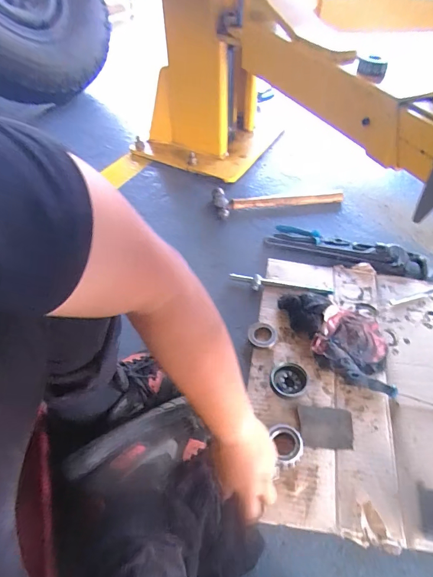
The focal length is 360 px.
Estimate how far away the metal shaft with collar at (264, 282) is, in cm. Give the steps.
Edges: (229, 275), (333, 292)
Physical size across the line of sight ≈ 25.2 cm
Apparent size = √((333 − 229)² + (292 − 275)²) = 105 px
Depth = focal length × physical size ÷ apparent size = 360 × 25.2 ÷ 105 = 86.4 cm
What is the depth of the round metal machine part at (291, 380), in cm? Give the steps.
Edges: (269, 380), (308, 380)
Physical size across the line of sight ≈ 7.3 cm
Apparent size = 308 − 269 = 39 px
Depth = focal length × physical size ÷ apparent size = 360 × 7.3 ÷ 39 = 67.4 cm
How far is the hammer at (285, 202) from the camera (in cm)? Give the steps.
Edges: (212, 198), (341, 202)
Physical size across the line of sight ≈ 38.5 cm
Apparent size = √((341 − 212)² + (202 − 198)²) = 129 px
Depth = focal length × physical size ÷ apparent size = 360 × 38.5 ÷ 129 = 107.4 cm
